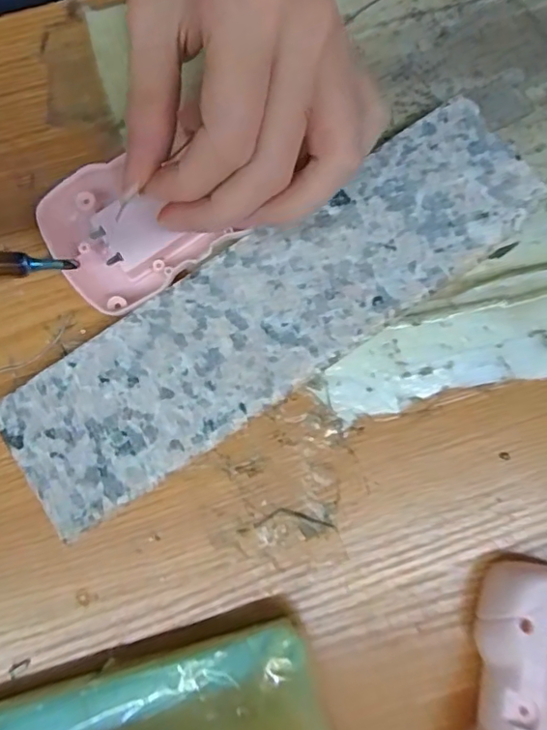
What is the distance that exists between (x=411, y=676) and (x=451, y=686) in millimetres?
14

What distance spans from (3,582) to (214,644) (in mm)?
80

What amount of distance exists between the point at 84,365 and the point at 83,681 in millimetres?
104

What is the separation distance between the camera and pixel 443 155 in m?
0.204

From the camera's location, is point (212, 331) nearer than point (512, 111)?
Yes

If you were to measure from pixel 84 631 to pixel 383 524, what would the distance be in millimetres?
114

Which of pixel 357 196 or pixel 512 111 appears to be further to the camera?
pixel 512 111

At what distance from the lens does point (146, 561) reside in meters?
0.205

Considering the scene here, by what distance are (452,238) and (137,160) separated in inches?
4.47

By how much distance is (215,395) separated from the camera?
0.636 ft

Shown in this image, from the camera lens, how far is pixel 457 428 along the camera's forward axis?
0.704ft

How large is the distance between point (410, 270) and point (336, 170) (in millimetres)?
49

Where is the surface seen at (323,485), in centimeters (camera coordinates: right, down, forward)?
(1.8, 4.3, 20.9)

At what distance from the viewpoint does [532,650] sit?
18.6 centimetres

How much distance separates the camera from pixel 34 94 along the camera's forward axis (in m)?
0.218

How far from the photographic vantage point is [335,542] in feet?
0.681

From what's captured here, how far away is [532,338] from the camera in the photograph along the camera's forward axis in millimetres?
215

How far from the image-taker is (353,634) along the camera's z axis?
206 millimetres

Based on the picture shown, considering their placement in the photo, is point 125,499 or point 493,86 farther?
point 493,86

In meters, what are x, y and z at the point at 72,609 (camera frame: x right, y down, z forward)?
(-0.072, 0.086, 0.202)

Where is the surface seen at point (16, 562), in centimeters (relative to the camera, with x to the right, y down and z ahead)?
(-9.4, 7.1, 20.4)
